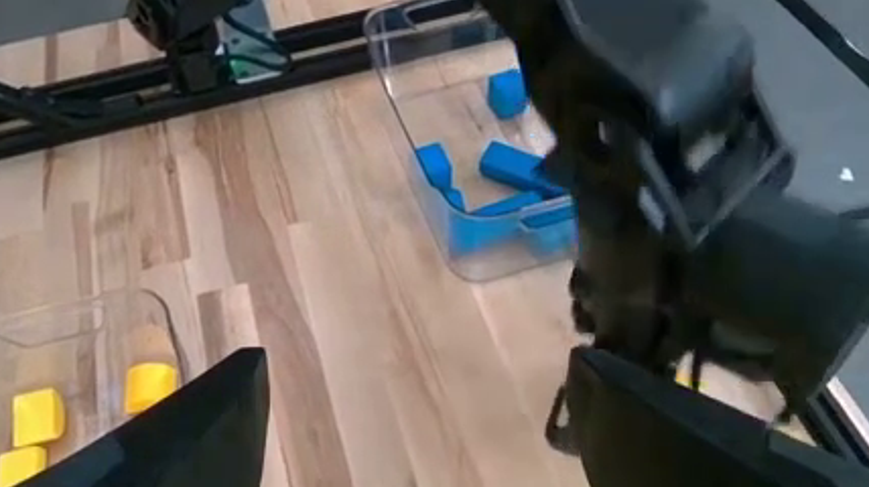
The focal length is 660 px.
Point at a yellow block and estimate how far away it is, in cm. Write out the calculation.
Position in the image: (37, 404)
Edges: (38, 390), (38, 443)
Span in pixels = 443 - 390 = 53 px
True span ≈ 3.8 cm
Distance from the camera = focal length × true span / span in pixels = 660 × 3.8 / 53 = 47.3 cm
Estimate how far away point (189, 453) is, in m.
0.071
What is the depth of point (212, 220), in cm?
60.4
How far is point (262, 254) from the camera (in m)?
0.579
